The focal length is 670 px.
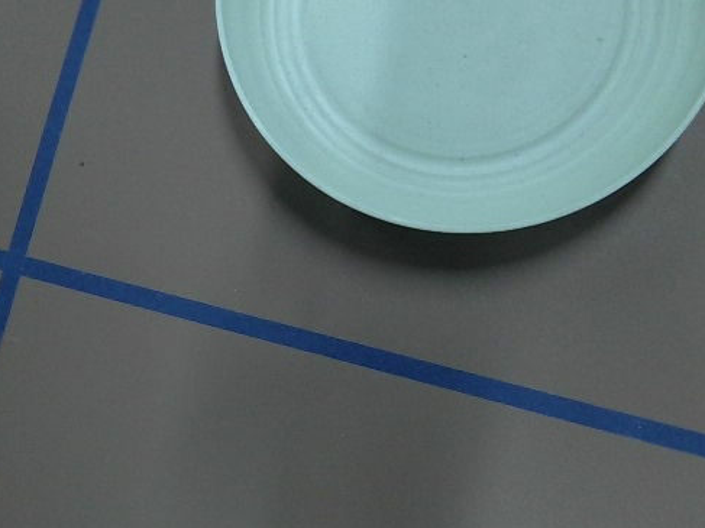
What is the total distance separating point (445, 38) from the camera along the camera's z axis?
32.2 cm

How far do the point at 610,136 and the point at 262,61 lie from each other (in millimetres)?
163

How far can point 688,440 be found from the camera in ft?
0.987

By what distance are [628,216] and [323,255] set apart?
0.470ft

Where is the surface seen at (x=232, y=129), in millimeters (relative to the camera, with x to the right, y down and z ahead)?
(-60, -67, 333)

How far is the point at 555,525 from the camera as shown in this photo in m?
0.303

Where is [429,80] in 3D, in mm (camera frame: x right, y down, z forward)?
(37, -88, 321)

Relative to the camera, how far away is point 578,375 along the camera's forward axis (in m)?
0.308

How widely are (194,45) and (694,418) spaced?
0.297 metres

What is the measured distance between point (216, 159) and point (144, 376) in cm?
11.3

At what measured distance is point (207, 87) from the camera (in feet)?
1.103

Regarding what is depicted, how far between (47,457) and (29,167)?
148mm

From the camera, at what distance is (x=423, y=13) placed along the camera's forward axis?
324 millimetres

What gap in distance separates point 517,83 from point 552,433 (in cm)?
16.4

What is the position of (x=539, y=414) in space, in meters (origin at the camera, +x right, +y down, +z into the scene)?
(0.086, 0.069, 0.308)

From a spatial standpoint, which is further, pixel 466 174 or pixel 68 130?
pixel 68 130

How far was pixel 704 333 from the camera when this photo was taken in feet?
0.998

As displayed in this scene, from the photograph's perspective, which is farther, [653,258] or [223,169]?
[223,169]

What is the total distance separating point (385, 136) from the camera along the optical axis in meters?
0.320

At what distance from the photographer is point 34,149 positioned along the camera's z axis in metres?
0.342
